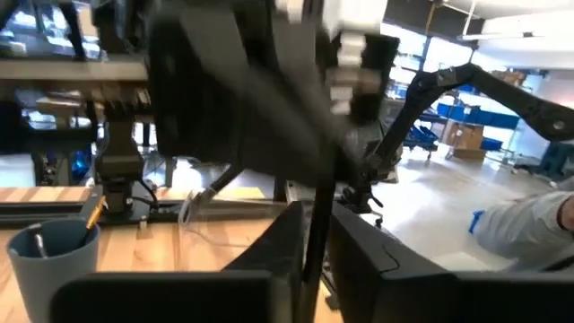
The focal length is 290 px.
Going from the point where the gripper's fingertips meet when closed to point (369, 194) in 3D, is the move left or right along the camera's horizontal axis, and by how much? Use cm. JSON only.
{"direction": "right", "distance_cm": 21.4}

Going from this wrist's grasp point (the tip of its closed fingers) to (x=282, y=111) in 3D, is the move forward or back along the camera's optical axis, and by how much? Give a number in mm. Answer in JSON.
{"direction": "back", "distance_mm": 20}

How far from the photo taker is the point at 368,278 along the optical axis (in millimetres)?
63

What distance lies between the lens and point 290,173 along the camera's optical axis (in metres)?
0.083

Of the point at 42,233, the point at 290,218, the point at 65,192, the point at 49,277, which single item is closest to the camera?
the point at 290,218

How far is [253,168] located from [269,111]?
18 mm

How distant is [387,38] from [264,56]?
7.5 cm

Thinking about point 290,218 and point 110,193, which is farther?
point 110,193

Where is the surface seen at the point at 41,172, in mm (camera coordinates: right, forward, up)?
(-1719, 1999, -59)

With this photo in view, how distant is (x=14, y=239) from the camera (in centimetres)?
32.3

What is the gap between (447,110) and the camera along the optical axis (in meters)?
5.239

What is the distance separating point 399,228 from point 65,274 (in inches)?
105.83

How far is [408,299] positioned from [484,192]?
4867mm

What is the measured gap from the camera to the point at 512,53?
4862 millimetres

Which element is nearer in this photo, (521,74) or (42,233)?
(42,233)

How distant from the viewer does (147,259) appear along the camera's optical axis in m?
0.506

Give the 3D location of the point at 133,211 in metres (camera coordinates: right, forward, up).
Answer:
(-0.328, 0.609, -0.099)

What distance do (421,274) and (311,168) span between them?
3.7cm

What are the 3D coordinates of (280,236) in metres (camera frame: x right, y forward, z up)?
(-0.002, 0.074, -0.018)

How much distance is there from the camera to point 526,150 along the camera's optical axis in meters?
5.048

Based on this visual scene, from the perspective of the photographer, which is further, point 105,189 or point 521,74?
point 521,74

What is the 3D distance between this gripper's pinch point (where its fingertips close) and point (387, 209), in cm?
310.1

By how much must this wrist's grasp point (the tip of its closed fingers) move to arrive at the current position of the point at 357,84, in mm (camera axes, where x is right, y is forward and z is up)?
(28, 53, 63)

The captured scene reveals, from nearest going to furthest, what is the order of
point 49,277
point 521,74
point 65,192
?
1. point 49,277
2. point 65,192
3. point 521,74

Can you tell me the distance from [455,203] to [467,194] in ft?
1.919

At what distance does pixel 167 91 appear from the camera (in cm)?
10.8

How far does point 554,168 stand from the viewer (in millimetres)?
4769
